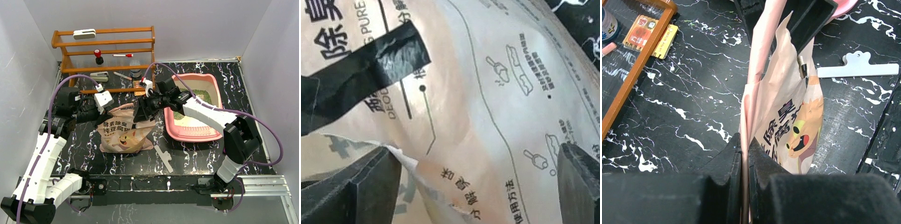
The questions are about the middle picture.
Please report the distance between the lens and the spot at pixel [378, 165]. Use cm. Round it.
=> 12 cm.
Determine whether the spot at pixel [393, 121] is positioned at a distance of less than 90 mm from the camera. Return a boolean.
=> False
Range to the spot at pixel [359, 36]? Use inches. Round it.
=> 6 in.
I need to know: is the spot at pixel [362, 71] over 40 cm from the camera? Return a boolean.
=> False
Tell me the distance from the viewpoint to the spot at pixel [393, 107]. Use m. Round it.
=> 0.15 m.
